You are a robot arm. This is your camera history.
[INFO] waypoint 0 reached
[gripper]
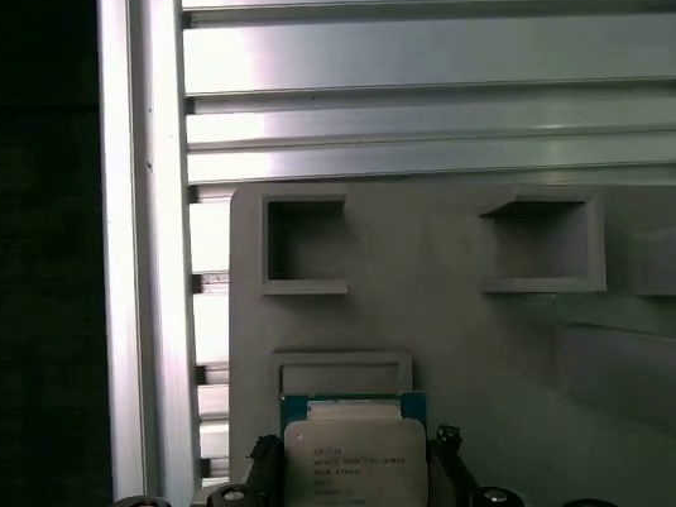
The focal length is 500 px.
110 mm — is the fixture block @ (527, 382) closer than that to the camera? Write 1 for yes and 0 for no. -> 0
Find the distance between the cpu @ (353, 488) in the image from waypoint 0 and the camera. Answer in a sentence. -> The depth of the cpu @ (353, 488) in the image from waypoint 0 is 148 mm.
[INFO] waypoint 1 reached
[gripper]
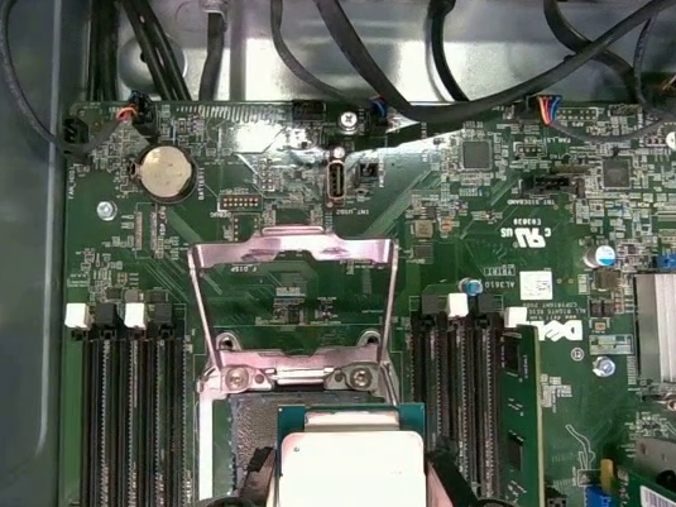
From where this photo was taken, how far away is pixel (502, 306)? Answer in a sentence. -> From the viewpoint of this photo, pixel (502, 306) is 201 mm away.
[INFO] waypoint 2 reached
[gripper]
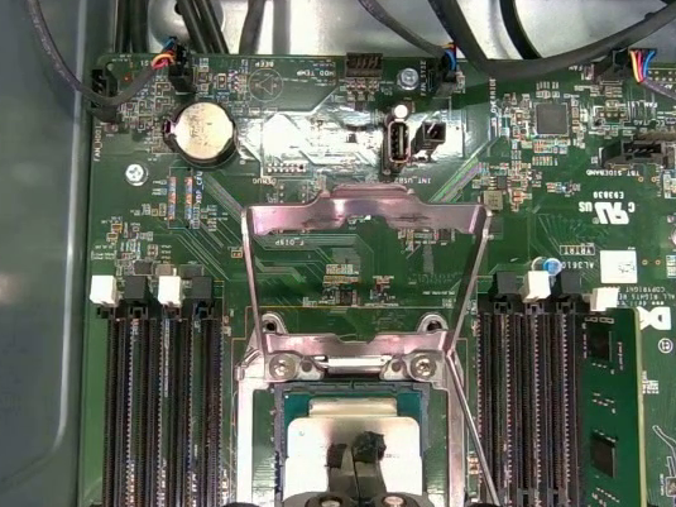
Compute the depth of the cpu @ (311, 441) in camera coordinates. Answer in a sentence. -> The depth at the cpu @ (311, 441) is 160 mm.
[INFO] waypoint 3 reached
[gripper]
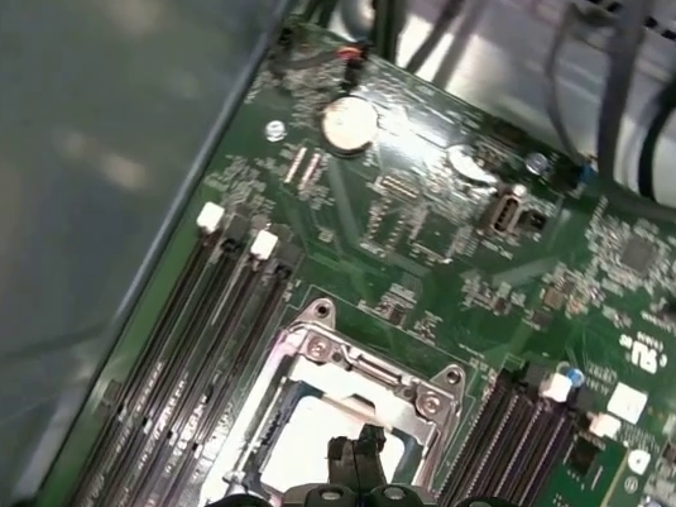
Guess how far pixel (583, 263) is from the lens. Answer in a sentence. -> The estimated depth of pixel (583, 263) from the camera is 197 mm.
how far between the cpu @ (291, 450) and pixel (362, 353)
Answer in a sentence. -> The cpu @ (291, 450) and pixel (362, 353) sit about 43 mm from each other.
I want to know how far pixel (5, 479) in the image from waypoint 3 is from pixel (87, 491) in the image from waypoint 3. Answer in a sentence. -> The vector from pixel (5, 479) in the image from waypoint 3 to pixel (87, 491) in the image from waypoint 3 has a length of 31 mm.
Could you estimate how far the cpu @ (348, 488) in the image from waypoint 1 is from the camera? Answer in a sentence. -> The z-distance from the camera to the cpu @ (348, 488) in the image from waypoint 1 is 144 mm.
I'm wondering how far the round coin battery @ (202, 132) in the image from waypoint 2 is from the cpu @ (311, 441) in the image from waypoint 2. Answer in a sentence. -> The straight-line distance between the cpu @ (311, 441) in the image from waypoint 2 and the round coin battery @ (202, 132) in the image from waypoint 2 is 109 mm.
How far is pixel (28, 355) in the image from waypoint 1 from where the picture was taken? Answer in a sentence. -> The camera's distance to pixel (28, 355) in the image from waypoint 1 comes out to 170 mm.
